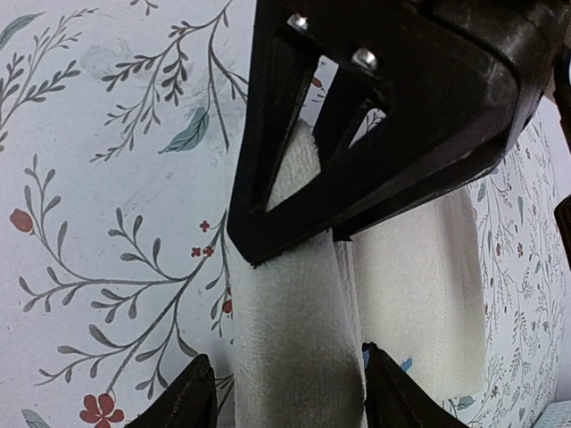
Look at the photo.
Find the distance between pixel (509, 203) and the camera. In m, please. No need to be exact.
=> Pixel (509, 203) sits about 0.24 m away.
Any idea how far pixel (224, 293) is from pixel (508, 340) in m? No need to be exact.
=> About 0.27 m, straight-line.
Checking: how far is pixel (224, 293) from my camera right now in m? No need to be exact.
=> About 0.11 m from the camera.
